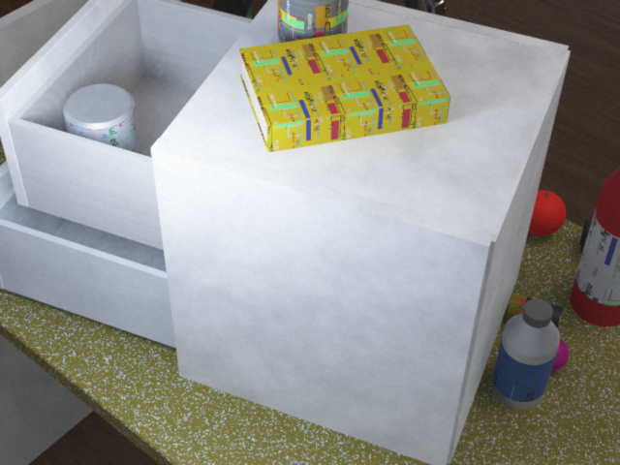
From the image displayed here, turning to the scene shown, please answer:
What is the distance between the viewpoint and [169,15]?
121.0 centimetres

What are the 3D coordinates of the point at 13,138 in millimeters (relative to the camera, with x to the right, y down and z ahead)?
(-303, -96, 1060)

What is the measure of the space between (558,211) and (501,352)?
0.27 meters

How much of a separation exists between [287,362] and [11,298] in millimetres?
391

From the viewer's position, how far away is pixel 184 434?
114.3 cm

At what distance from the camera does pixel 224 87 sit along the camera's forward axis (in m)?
1.01

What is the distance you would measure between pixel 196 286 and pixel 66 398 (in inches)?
41.22

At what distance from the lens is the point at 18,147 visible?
3.500ft

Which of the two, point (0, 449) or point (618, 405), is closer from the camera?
point (618, 405)

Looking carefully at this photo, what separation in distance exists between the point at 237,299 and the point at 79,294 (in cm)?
24.8

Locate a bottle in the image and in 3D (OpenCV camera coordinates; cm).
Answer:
(526, 356), at (23.0, 13.2, 110.5)

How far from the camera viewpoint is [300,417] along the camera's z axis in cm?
115.7

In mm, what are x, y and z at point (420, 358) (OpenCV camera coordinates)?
(107, 122, 1005)

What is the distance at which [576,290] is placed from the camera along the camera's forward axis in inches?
49.48

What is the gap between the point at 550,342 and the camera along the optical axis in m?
1.10

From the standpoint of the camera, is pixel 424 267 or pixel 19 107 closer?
pixel 424 267

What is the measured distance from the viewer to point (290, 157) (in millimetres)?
945

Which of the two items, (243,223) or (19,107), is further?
(19,107)
